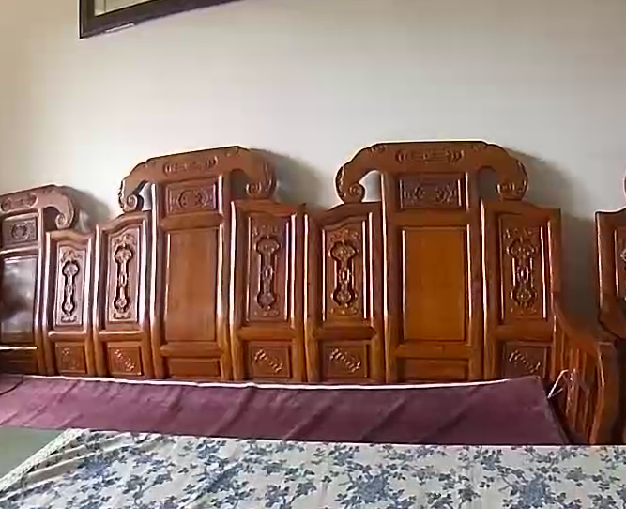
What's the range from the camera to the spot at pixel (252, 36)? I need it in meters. 1.691 meters
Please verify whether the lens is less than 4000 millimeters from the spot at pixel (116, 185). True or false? true
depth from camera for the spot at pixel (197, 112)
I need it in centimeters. 175.7 centimeters
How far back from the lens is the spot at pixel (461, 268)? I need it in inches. 59.7 inches
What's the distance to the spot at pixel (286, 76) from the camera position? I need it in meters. 1.680 meters
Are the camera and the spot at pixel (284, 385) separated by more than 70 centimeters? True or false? true
